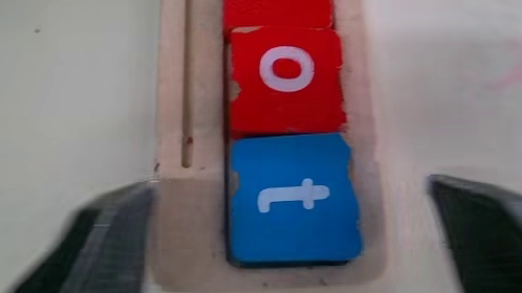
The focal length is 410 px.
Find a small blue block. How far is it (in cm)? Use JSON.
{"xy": [294, 209], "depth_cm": 9.9}
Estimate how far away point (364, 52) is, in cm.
11.9
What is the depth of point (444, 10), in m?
0.132
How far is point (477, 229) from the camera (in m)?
0.079
